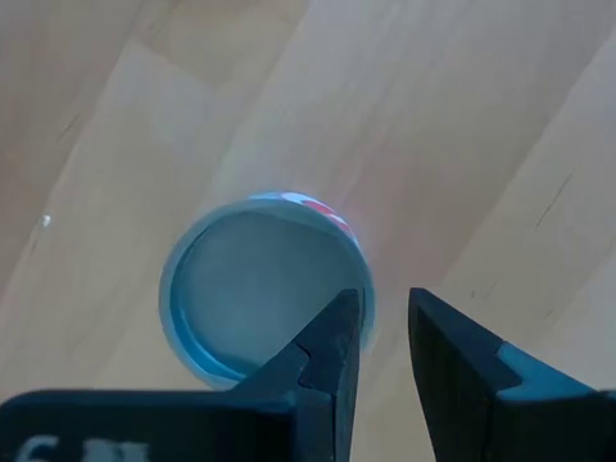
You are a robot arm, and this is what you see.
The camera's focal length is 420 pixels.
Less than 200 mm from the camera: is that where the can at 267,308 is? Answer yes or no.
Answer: Yes
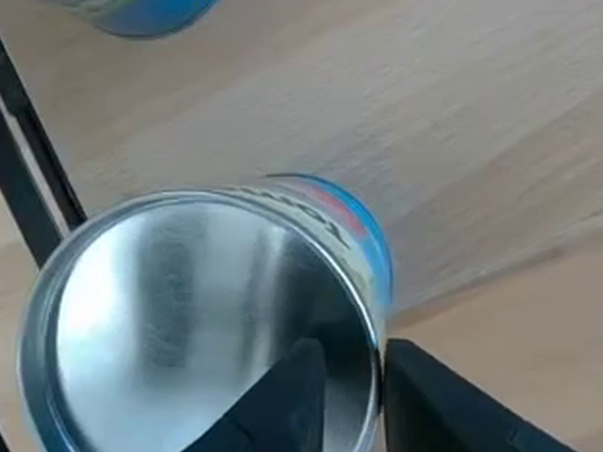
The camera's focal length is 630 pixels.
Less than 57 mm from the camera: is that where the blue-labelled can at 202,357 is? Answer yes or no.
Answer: No
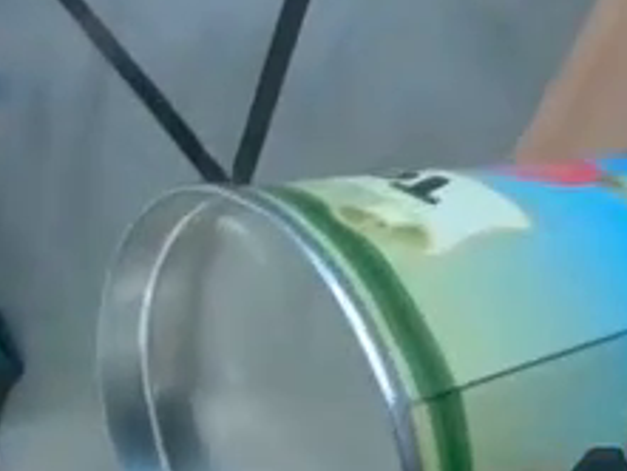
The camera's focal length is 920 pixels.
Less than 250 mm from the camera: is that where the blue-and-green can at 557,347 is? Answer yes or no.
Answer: Yes
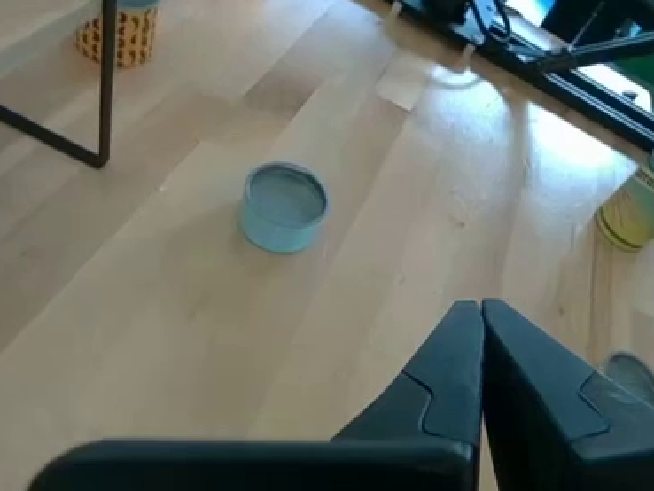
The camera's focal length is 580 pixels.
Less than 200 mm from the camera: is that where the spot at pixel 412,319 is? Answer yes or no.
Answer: No
